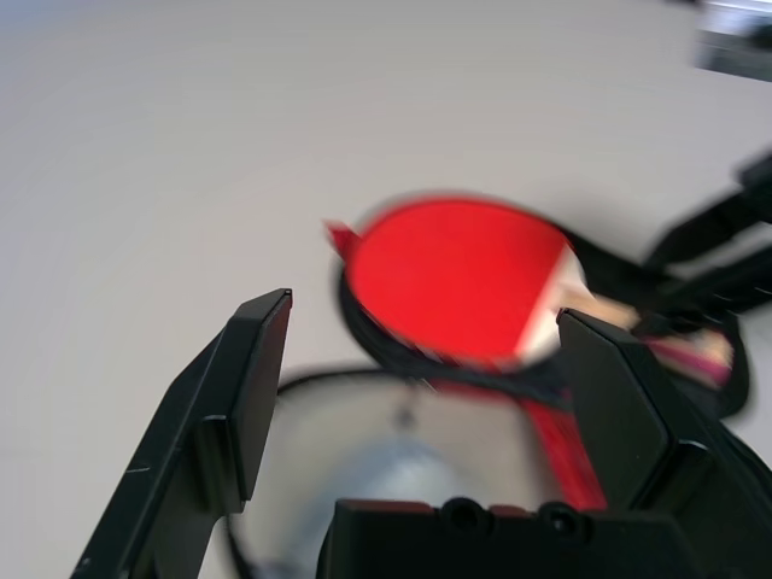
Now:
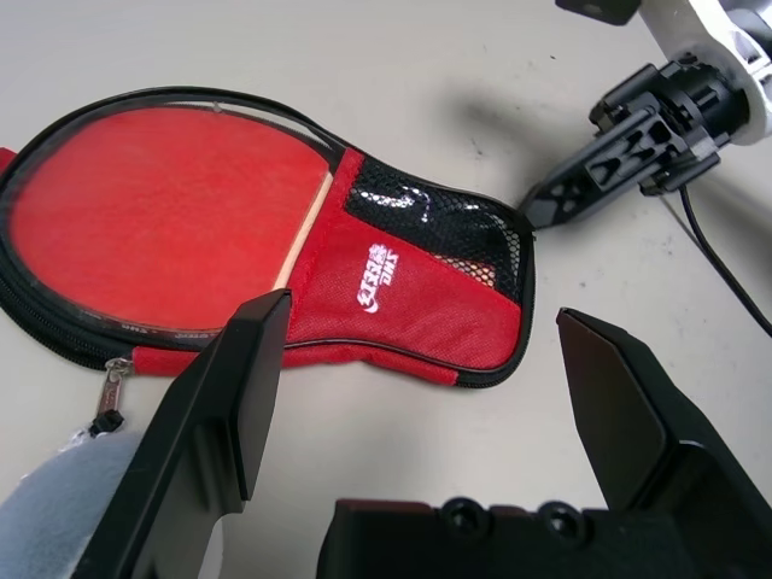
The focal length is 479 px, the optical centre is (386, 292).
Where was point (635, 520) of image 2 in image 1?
on the gripper
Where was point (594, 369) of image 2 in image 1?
on the gripper
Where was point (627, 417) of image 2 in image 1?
on the gripper
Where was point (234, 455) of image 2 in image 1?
on the gripper
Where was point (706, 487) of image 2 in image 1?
on the gripper
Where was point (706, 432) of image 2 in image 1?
on the gripper
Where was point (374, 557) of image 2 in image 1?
on the gripper
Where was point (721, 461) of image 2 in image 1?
on the gripper
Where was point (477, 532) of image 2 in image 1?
on the gripper
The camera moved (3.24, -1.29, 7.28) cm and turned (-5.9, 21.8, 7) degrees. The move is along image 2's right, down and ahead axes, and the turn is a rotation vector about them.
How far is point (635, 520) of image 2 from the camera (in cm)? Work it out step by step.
In image 1: it moves with the camera, so can't triangulate
Estimated depth ≈ 6.0 cm
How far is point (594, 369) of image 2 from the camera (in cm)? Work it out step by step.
In image 1: it moves with the camera, so can't triangulate
Estimated depth ≈ 10.6 cm
